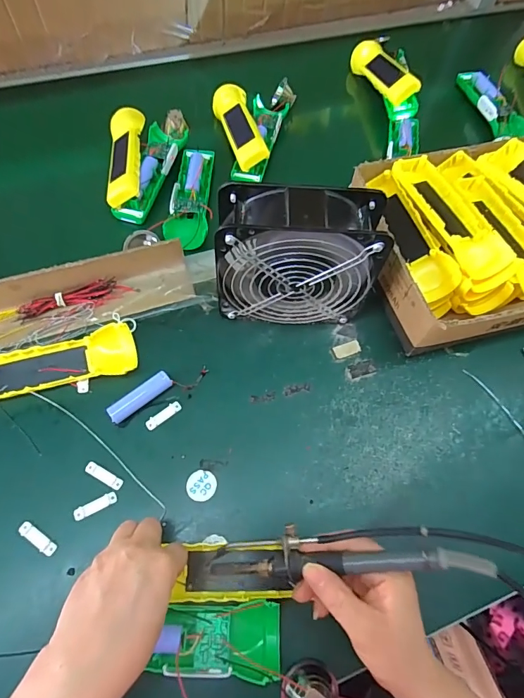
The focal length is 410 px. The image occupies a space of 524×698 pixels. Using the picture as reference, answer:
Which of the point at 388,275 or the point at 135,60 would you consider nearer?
the point at 388,275

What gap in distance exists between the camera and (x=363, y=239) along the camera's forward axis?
337 mm

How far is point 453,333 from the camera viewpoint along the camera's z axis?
0.389 metres

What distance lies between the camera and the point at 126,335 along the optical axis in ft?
1.384

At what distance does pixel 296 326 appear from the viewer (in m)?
0.460

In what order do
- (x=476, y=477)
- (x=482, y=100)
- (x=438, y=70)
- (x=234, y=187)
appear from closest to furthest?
(x=234, y=187) → (x=476, y=477) → (x=482, y=100) → (x=438, y=70)

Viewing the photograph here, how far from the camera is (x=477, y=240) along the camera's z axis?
0.415 m

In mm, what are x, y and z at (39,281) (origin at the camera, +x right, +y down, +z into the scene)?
(-233, -70, 426)

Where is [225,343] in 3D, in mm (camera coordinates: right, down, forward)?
(-40, -7, 445)

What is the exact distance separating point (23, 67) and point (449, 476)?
0.842 m

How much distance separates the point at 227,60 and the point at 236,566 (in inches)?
33.79

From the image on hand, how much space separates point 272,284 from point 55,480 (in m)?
0.269

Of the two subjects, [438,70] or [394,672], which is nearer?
[394,672]

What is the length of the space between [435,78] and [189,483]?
1.036 metres

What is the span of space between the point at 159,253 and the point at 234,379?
16.4 centimetres

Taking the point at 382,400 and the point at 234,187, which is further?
the point at 382,400

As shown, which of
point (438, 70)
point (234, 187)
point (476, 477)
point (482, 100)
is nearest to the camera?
point (234, 187)

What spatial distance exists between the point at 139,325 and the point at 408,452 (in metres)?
0.311

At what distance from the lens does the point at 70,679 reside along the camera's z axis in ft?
0.718

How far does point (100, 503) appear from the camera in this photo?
1.201ft

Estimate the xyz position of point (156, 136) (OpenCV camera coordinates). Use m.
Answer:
(-0.151, -0.306, 0.583)

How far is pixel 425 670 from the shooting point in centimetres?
27.1

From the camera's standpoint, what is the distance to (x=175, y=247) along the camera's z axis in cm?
45.3
